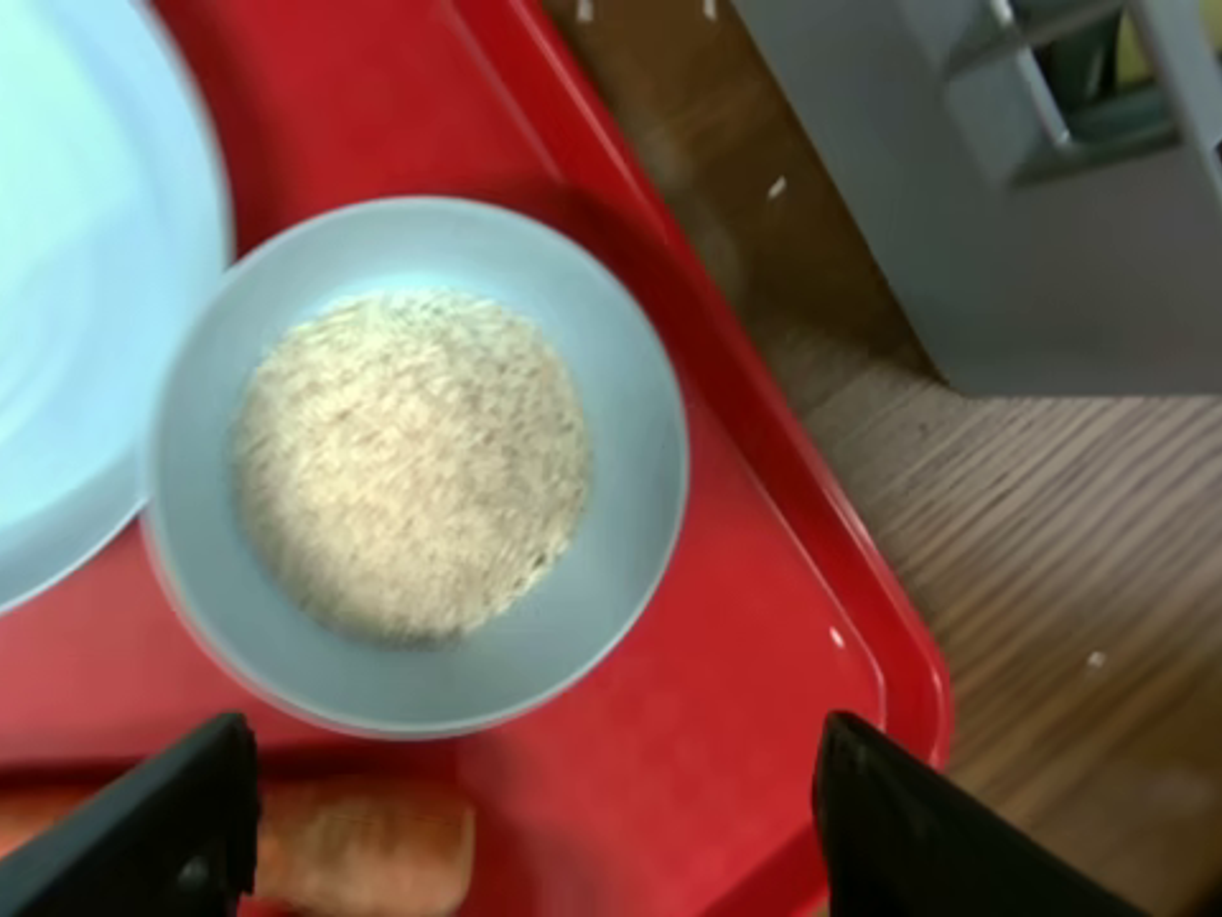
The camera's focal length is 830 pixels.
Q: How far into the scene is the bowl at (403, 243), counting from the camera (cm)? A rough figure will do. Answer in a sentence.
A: The distance from the camera to the bowl at (403, 243) is 19 cm.
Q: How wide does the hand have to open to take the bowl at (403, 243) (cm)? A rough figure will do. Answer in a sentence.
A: Width-wise, the bowl at (403, 243) comes in at 12 cm.
